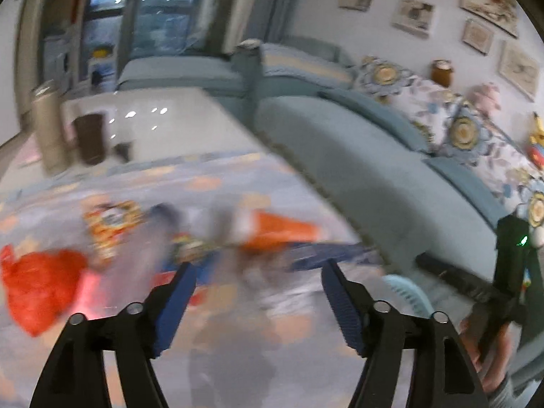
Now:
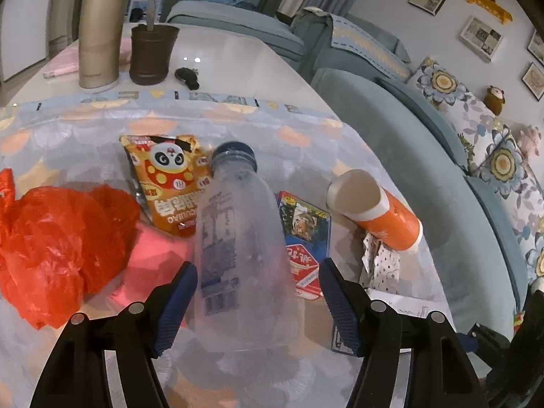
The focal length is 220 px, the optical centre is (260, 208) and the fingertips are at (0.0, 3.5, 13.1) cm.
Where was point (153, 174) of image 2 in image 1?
[100, 232]
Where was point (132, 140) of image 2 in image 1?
[88, 211]
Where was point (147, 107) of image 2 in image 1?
[93, 186]
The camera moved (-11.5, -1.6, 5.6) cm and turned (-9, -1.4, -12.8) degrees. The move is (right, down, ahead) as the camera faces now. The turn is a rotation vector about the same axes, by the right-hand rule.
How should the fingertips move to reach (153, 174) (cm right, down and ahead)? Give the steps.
In image 1: (100, 232)
Lens distortion: too large to triangulate
Depth by eye ≈ 17.2 cm
Right of the camera ≈ -9.2 cm
Down from the camera ≈ -3.0 cm
Offset = (right, down, depth) - fingertips = (-9.2, -3.0, 17.2) - (0.0, 3.5, 13.1) = (-9.2, -6.5, 4.1) cm
Between the fingers? no
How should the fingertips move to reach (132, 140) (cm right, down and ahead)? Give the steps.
In image 1: (88, 211)
Lens distortion: too large to triangulate
Depth by eye ≈ 17.7 cm
Right of the camera ≈ -12.1 cm
Down from the camera ≈ -6.4 cm
Offset = (right, down, depth) - fingertips = (-12.1, -6.4, 17.7) - (0.0, 3.5, 13.1) = (-12.1, -9.9, 4.6) cm
Between the fingers? no
